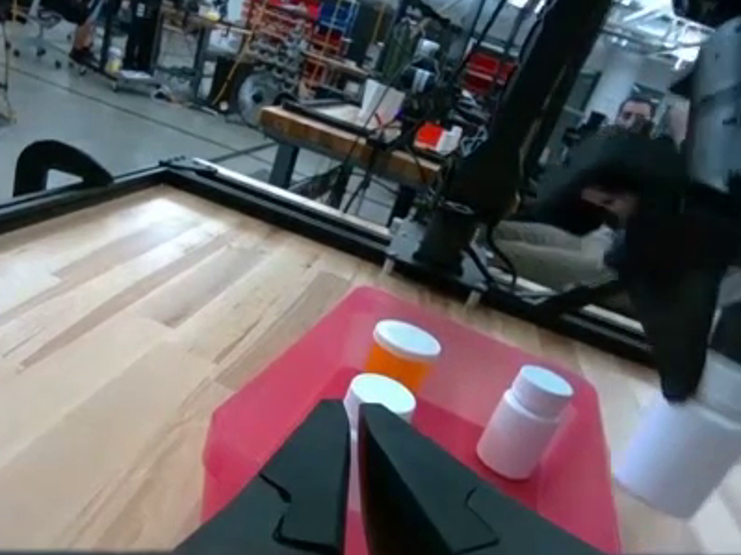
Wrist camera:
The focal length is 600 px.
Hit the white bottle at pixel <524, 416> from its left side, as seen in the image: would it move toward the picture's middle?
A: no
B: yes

A

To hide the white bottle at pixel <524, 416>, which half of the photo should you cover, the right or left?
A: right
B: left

A

